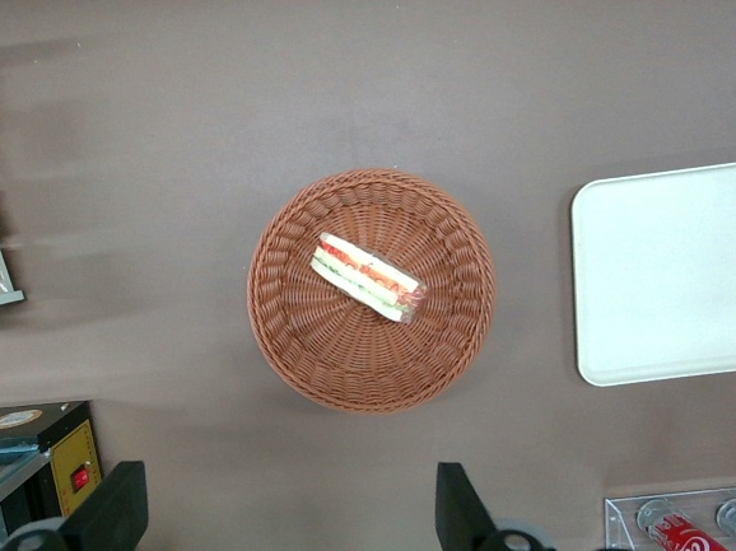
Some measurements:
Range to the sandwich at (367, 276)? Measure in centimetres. around 53.1 centimetres
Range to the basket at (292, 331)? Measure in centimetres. around 63.2 centimetres
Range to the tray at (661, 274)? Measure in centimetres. around 62.5 centimetres
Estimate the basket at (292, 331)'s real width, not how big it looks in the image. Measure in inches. around 11.5 inches
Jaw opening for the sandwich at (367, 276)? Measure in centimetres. around 5.1 centimetres
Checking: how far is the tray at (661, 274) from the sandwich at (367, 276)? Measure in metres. around 0.393 metres
